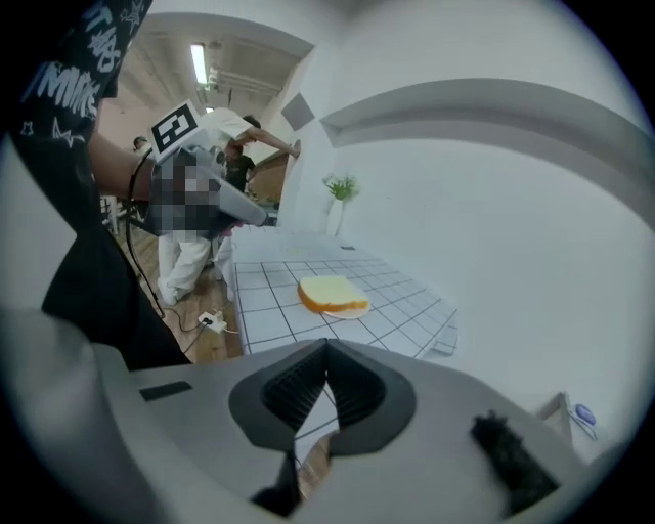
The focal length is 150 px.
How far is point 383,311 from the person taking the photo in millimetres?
351

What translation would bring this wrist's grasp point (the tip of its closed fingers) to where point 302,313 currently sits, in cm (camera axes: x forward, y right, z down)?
(18.0, -4.3, 4.7)

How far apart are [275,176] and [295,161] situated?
51.54 inches

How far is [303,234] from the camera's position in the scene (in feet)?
2.570

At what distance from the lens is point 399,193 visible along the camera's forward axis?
2.018ft

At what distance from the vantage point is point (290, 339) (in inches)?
8.90

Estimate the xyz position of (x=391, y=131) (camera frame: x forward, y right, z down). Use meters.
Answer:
(0.597, 0.309, -0.641)

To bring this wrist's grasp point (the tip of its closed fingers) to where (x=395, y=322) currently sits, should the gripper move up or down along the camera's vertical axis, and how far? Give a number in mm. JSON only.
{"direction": "down", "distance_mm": 85}

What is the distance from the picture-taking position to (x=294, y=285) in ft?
1.203

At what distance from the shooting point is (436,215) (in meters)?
0.498

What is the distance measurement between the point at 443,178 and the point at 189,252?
1473 millimetres

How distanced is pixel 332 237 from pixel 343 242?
7.0cm

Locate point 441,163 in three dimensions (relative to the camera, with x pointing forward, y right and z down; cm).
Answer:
(45.0, 42.8, -37.4)

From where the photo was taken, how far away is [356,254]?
0.700m

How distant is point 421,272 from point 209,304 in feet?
4.783

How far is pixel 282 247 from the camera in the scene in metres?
0.562

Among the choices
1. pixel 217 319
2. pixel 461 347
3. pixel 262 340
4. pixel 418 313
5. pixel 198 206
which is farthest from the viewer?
pixel 217 319

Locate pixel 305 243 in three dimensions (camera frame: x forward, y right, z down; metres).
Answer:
(0.669, -0.101, -0.082)

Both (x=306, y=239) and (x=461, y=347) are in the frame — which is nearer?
(x=461, y=347)

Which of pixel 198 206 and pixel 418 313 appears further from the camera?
pixel 418 313

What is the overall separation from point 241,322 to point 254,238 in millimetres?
419

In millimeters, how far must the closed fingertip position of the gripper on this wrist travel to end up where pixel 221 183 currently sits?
181

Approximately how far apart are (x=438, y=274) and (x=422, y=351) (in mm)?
359

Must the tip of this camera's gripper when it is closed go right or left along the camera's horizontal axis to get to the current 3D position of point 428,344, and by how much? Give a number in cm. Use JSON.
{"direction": "right", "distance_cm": 22.1}

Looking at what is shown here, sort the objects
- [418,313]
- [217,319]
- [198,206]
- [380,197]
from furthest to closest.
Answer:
1. [217,319]
2. [380,197]
3. [418,313]
4. [198,206]

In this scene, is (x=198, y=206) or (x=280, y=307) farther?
(x=280, y=307)

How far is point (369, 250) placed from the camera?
77.0cm
